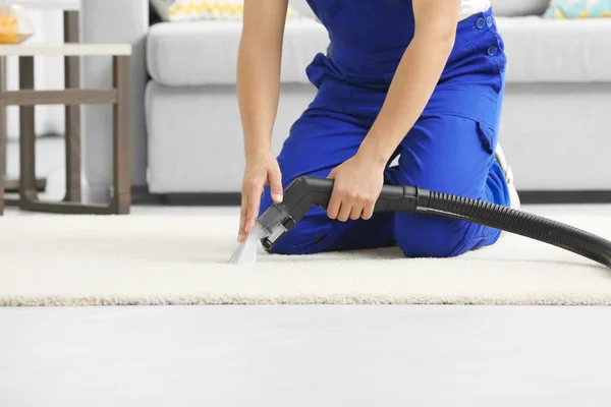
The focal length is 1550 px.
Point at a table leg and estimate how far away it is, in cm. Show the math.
Location: (71, 113)
Opposite edges: (71, 11), (73, 200)
Size in the image = sqrt((73 - 71)**2 + (200 - 11)**2) = 189 px
True size ~ 48.1 cm
Distance = focal length * true size / size in the image = 1550 * 48.1 / 189 = 394.5 cm
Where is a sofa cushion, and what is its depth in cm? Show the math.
Location: (220, 51)
Opposite edges: (147, 55), (328, 43)
Size in the image = sqrt((328 - 147)**2 + (55 - 43)**2) = 181 px
True size ~ 43.3 cm
Distance = focal length * true size / size in the image = 1550 * 43.3 / 181 = 370.8 cm
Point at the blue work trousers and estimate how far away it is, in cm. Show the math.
Location: (420, 154)
Opposite edges: (271, 251), (503, 72)
Size in the image = sqrt((503 - 271)**2 + (251 - 72)**2) = 293 px
True size ~ 54.7 cm
Distance = focal length * true size / size in the image = 1550 * 54.7 / 293 = 289.4 cm
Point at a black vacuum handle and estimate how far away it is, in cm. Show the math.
Location: (382, 204)
Opposite edges: (287, 189), (417, 200)
Size in the image = sqrt((417 - 287)**2 + (200 - 189)**2) = 130 px
True size ~ 22.7 cm
Distance = focal length * true size / size in the image = 1550 * 22.7 / 130 = 270.7 cm
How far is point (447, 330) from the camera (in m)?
2.325
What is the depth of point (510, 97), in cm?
375.0
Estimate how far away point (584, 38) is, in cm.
369.6
